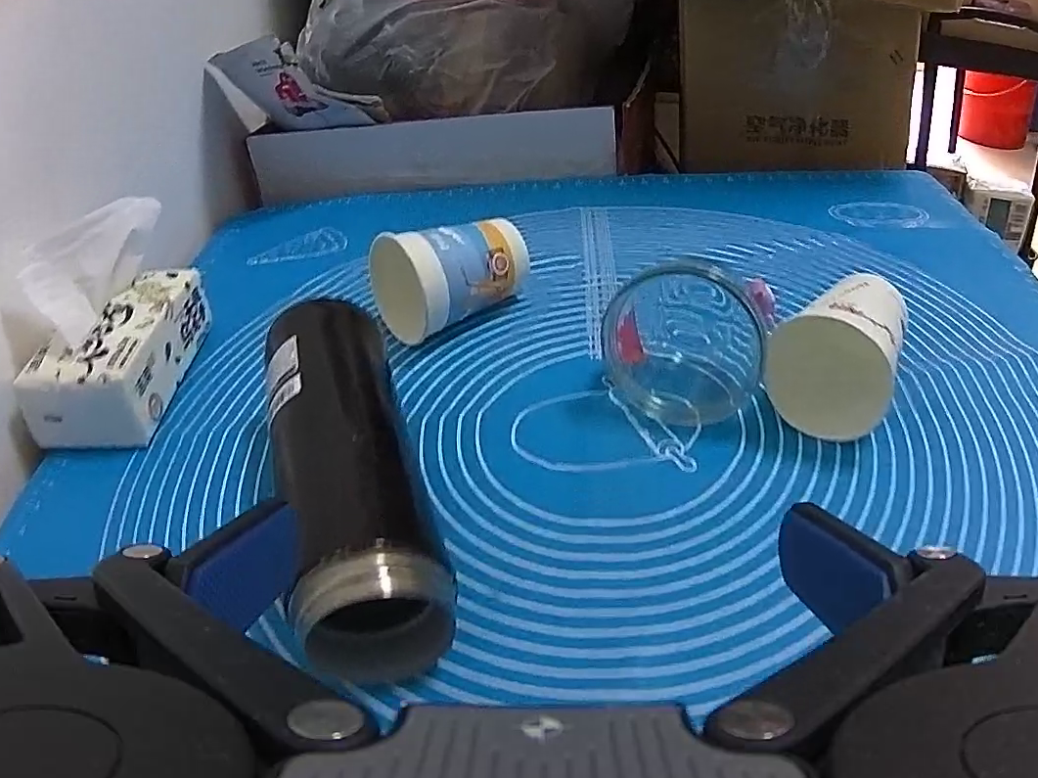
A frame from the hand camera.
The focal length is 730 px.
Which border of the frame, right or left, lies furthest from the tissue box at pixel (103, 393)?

Right.

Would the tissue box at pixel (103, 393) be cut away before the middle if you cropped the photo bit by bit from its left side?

Yes.

